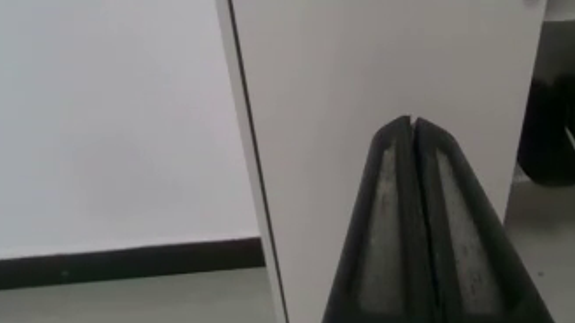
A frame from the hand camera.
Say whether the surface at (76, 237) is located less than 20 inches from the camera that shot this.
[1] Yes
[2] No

2

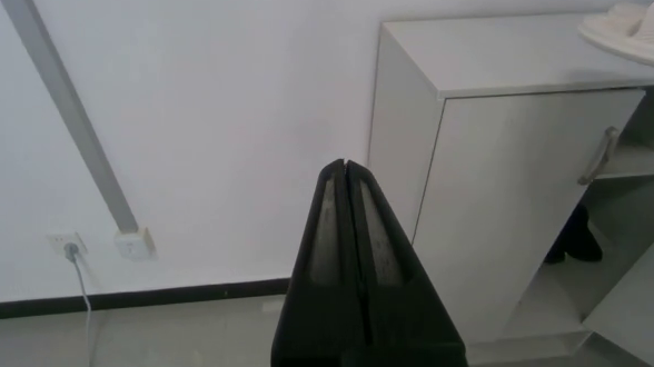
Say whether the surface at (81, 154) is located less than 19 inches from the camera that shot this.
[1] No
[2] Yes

1

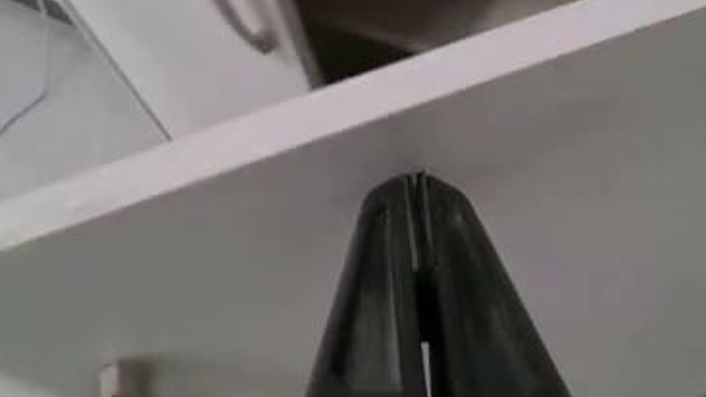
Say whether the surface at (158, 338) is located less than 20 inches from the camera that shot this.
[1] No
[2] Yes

2

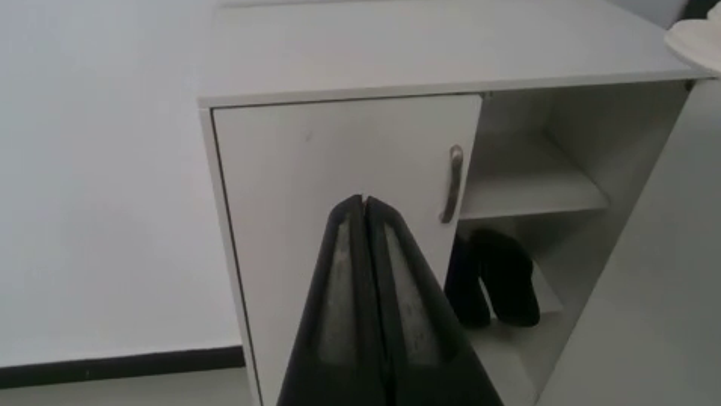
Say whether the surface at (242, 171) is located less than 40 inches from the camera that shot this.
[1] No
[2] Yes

2

